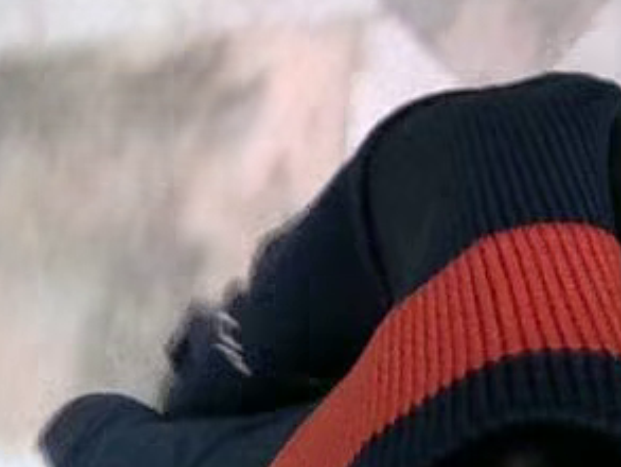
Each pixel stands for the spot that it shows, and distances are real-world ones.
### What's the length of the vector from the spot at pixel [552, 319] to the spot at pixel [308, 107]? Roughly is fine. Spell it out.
Seven hundred seven millimetres.

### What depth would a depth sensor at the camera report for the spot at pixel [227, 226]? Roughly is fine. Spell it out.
Seven hundred eleven millimetres.

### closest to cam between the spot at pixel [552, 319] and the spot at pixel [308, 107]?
The spot at pixel [552, 319].

